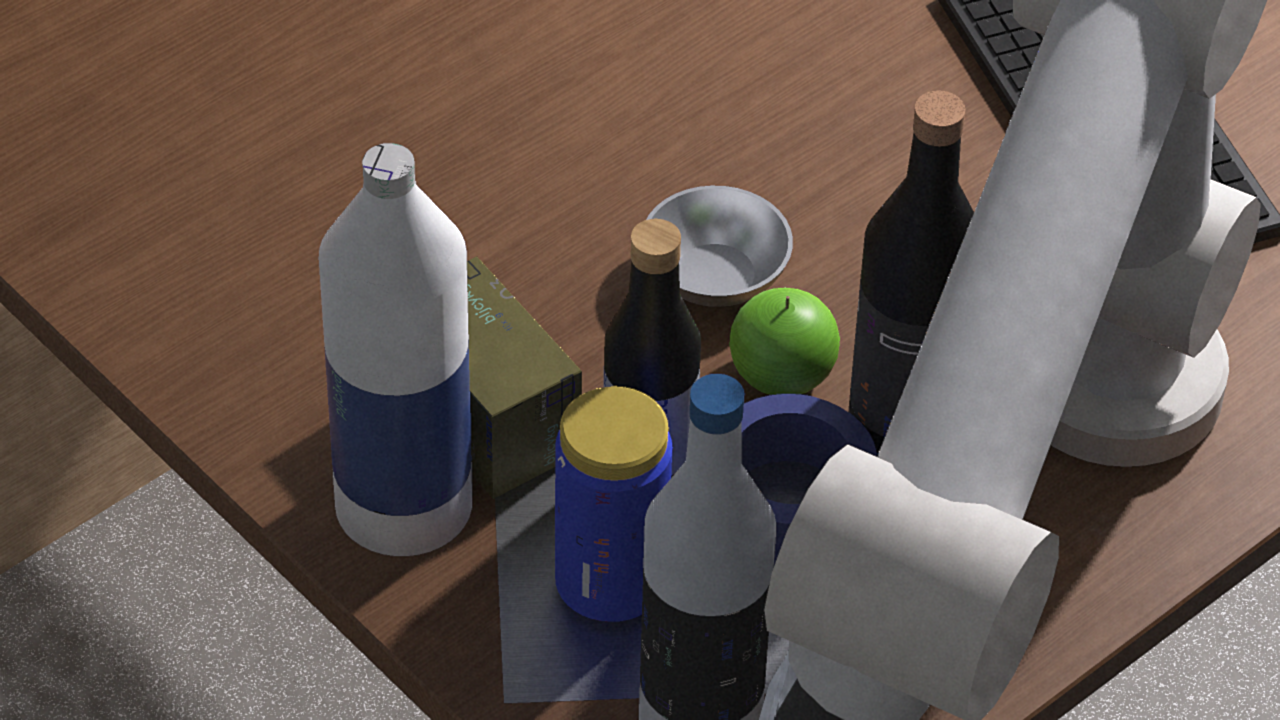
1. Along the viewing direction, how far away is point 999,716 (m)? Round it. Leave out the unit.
2.3
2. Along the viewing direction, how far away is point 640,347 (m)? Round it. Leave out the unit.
2.3
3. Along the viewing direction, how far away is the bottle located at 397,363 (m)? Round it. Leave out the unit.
2.2
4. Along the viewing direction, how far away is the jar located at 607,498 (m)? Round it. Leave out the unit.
2.2
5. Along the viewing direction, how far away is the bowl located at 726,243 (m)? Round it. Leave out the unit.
2.6
